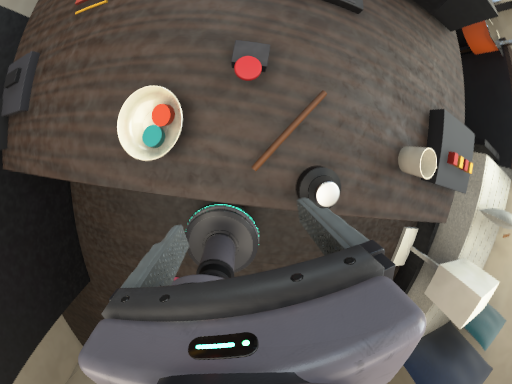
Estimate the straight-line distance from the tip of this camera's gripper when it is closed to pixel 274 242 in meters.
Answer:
1.22

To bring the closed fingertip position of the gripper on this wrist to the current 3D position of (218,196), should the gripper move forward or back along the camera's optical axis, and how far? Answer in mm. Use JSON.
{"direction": "forward", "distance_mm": 295}

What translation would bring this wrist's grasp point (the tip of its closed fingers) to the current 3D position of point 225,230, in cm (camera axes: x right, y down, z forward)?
(-14.5, 17.0, 82.5)

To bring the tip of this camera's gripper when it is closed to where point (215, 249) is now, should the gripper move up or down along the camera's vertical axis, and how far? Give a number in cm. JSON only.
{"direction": "down", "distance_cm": 22.7}

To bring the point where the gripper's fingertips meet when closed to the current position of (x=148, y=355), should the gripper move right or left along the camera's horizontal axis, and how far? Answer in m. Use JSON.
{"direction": "left", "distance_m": 0.016}

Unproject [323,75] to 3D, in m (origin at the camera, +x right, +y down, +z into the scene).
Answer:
(0.170, -0.293, 0.417)

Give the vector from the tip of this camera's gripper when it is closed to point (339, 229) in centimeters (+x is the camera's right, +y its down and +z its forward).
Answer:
(6.3, -0.8, -7.5)

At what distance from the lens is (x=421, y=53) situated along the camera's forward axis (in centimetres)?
39.6

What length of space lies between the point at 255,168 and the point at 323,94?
245 mm

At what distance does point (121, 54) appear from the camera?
35.8 cm

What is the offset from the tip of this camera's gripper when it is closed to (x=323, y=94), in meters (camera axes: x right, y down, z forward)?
(0.176, -0.264, 0.233)

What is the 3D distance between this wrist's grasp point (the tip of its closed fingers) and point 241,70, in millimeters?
318

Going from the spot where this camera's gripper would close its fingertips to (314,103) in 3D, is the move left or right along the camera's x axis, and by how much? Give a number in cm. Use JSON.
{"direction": "right", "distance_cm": 15.2}

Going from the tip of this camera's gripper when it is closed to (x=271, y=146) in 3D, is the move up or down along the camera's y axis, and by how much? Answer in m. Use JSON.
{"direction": "up", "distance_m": 0.134}

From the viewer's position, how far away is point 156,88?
355mm

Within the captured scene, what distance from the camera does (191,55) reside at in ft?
1.26

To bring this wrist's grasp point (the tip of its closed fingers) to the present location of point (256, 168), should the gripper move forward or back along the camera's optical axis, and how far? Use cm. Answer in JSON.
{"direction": "forward", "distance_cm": 26.9}

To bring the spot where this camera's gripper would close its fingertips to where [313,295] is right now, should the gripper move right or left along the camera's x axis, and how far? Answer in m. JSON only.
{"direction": "right", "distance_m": 0.032}
